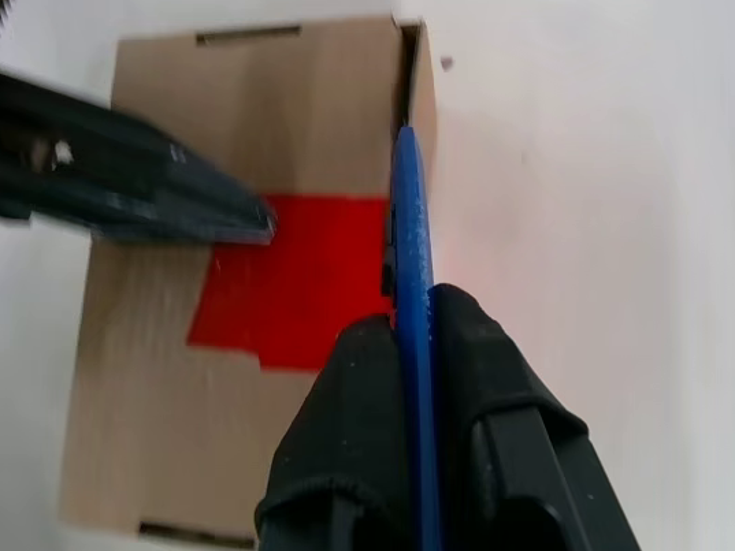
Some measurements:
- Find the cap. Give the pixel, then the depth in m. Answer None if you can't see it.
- None
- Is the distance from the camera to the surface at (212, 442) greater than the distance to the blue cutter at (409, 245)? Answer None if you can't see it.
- yep
